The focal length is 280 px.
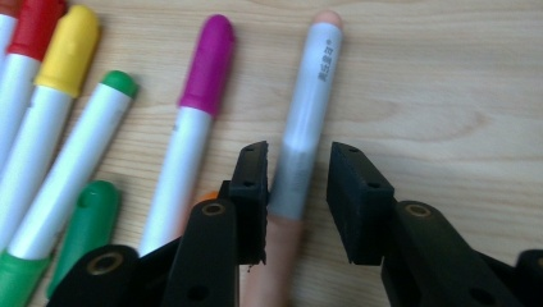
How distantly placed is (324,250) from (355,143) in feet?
0.149

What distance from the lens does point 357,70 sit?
0.406 feet

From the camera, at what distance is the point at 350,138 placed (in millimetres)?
118

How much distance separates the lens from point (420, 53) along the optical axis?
0.121 metres

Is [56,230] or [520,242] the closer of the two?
[520,242]

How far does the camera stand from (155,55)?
0.469 ft

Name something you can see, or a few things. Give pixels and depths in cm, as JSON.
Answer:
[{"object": "grey-barrelled marker", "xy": [306, 120], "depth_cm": 11.2}]

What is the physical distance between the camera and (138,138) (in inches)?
5.28

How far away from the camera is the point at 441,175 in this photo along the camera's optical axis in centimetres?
10.9

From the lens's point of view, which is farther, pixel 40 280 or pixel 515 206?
pixel 40 280

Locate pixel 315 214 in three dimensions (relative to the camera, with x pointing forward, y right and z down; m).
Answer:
(0.114, 0.018, 0.025)

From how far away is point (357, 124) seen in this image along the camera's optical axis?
0.390 ft

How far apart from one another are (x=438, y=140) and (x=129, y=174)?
0.448 feet

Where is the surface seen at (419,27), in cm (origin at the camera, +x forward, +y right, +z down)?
(12.4, 6.6, -5.6)

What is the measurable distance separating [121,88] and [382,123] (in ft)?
0.389

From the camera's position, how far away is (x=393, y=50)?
4.85 inches

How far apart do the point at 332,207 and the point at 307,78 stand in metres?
0.052

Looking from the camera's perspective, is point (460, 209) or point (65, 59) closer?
point (460, 209)
